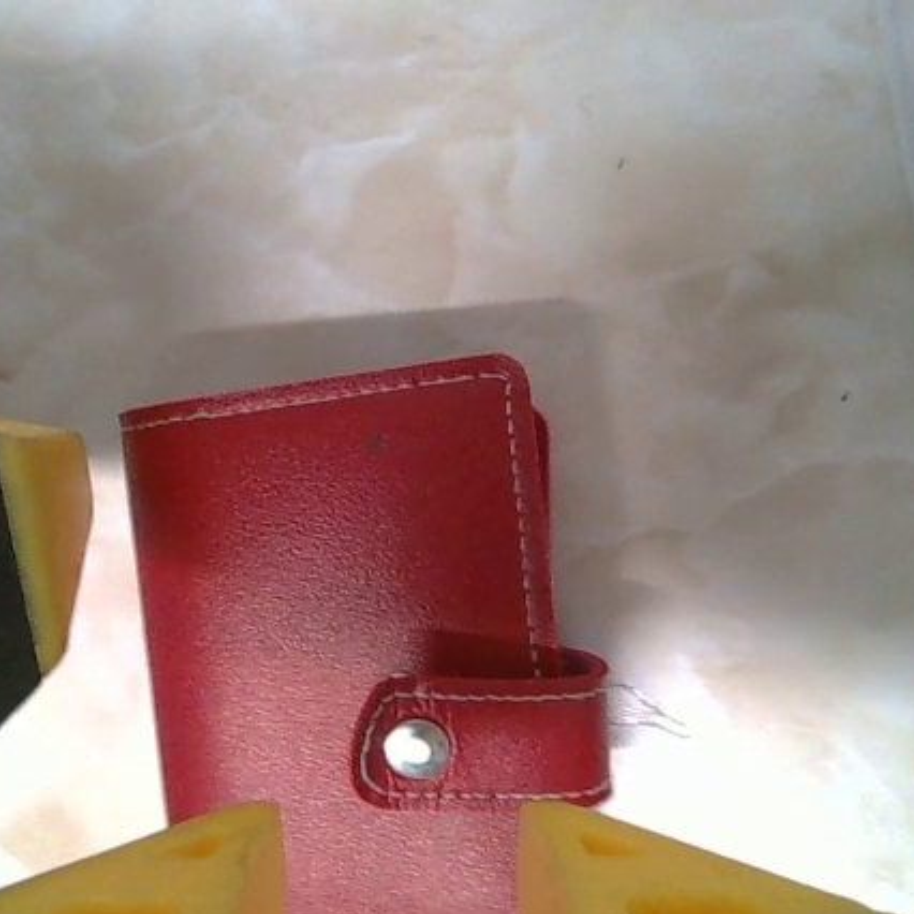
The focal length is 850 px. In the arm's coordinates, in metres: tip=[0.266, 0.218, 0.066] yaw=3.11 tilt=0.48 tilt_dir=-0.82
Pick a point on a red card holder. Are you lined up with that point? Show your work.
Red card holder: at (344, 563)
Going straight down, the gripper lands at: (483, 731)
Gap right in the picture ≈ -0.023 m
Gap up in the picture ≈ 0.024 m
Picture right, in the arm's axes = (cos(yaw), sin(yaw)) = (cos(3.11), sin(3.11)) = (-1.000, 0.032)
Picture up, in the arm's axes = (-sin(yaw), cos(yaw)) = (-0.032, -1.000)
Move = gap right × picture right + gap up × picture up = -0.023 × (-1.000, 0.032) + 0.024 × (-0.032, -1.000) = (0.022, -0.025) m
Target = tip + move = (0.266, 0.218) + (0.022, -0.025) = (0.288, 0.193) m
Length of the move = √(0.022² + (-0.025)²) = 0.033 m
Lined up (within 0.02 m)? 0.033 ≥ 0.02, so no
